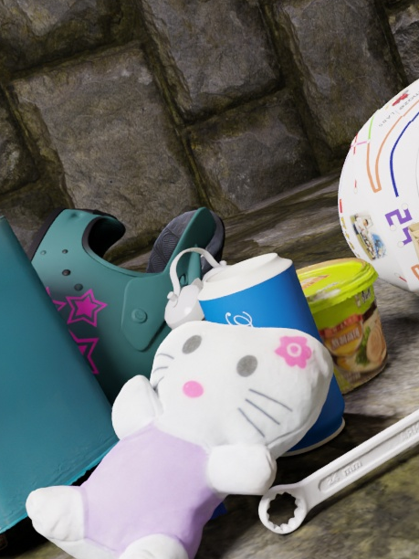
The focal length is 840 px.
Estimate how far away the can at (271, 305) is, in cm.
66.0
